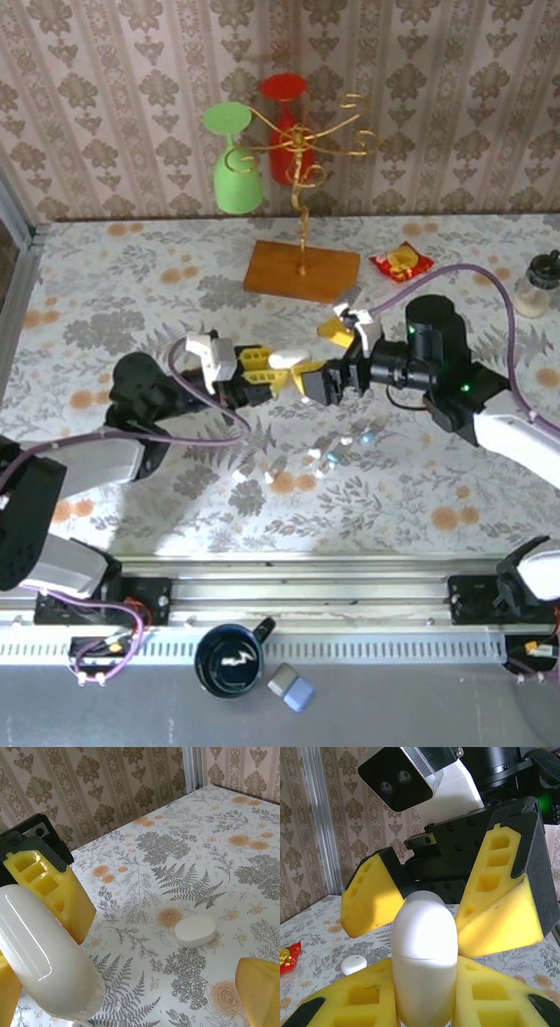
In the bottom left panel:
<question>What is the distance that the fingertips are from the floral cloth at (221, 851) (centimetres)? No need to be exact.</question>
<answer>The Euclidean distance from the gripper fingertips to the floral cloth at (221, 851) is 44 centimetres.</answer>
